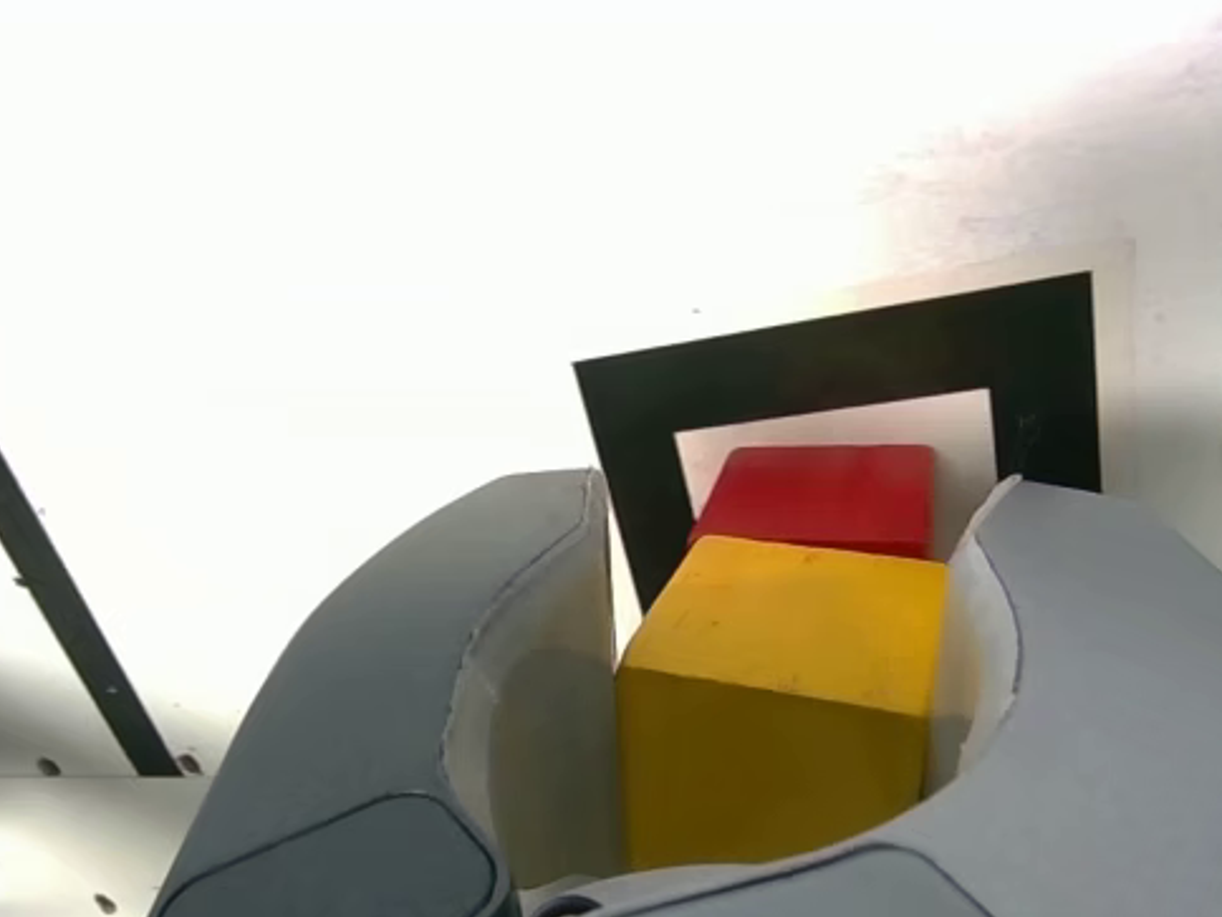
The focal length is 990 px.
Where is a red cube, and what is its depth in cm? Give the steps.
Location: (819, 493)
Endpoints: (709, 493), (931, 502)
Size in pixels = sqrt((931 - 709)**2 + (502 - 493)**2) = 222 px
True size ~ 4.0 cm
Depth = focal length * true size / size in pixels = 990 * 4.0 / 222 = 17.8 cm
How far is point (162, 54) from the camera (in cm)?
19.7
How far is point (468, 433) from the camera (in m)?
0.219
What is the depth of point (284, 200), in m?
0.205
